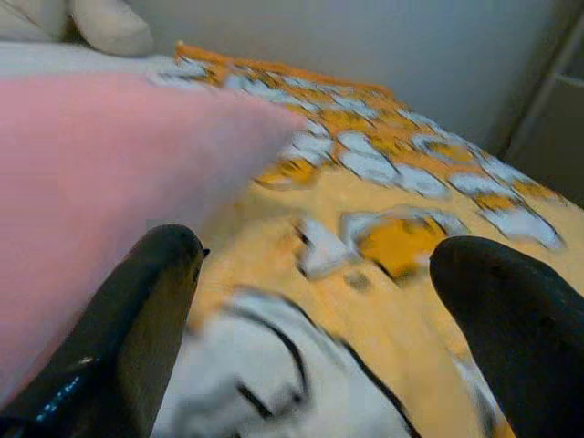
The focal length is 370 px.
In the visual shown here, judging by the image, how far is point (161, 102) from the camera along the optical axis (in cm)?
27.1

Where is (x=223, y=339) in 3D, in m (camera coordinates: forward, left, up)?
(0.240, 0.043, -0.079)

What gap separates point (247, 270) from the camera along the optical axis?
1.012ft

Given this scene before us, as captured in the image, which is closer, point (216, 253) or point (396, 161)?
point (216, 253)

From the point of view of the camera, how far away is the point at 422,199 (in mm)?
562

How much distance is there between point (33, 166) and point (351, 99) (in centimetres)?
99.1

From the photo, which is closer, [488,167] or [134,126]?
[134,126]

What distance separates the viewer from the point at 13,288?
168 mm

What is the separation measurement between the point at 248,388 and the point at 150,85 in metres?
0.24

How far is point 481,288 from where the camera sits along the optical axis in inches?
3.27

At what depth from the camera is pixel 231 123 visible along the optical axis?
301 millimetres

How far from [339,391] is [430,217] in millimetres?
335

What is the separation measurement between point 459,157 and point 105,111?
746 mm

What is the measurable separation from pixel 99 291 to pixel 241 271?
0.787 feet

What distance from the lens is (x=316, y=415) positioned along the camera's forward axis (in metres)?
0.22

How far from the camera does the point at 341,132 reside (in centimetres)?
78.8

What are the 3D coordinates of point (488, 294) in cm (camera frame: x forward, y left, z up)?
(8.0, -4.4, -1.7)

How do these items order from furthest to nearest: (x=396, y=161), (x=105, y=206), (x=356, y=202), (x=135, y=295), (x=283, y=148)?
(x=396, y=161) → (x=356, y=202) → (x=283, y=148) → (x=105, y=206) → (x=135, y=295)

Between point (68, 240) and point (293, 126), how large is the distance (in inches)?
9.33

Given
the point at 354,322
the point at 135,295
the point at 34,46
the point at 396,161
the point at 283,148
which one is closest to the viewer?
the point at 135,295

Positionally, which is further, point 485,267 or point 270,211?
point 270,211

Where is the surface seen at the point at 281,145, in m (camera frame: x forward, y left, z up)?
(0.359, 0.008, 0.071)

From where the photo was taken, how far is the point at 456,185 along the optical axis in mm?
646
